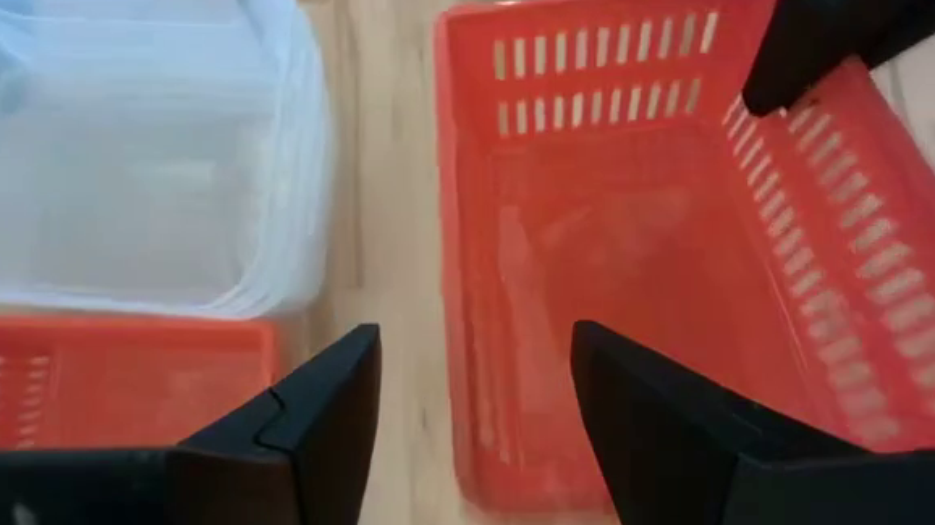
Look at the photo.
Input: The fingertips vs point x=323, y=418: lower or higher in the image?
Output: higher
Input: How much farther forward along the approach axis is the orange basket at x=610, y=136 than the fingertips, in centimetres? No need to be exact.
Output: 15 cm
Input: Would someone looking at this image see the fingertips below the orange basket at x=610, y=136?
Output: yes
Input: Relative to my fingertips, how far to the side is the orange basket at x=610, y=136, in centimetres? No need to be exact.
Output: right by 7 cm
